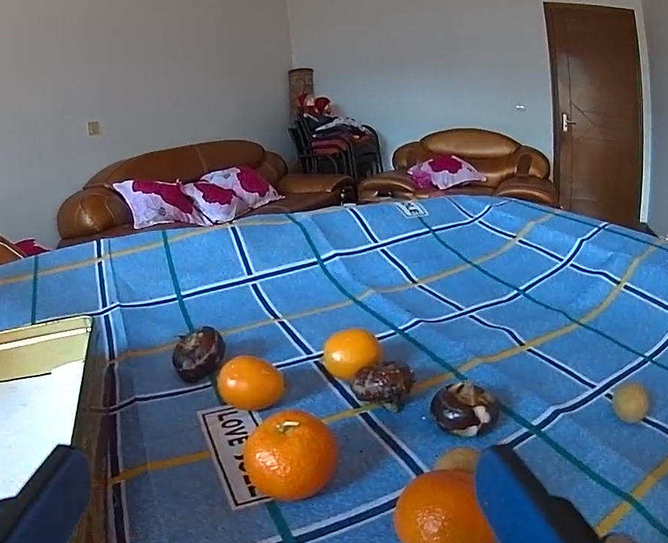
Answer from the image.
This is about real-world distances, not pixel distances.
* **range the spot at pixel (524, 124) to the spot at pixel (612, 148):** 0.87 meters
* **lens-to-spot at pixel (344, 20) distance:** 4.21 meters
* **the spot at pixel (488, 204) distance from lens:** 0.61 meters
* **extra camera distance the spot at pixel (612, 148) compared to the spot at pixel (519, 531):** 3.53 meters
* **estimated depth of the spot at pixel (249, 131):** 4.01 meters
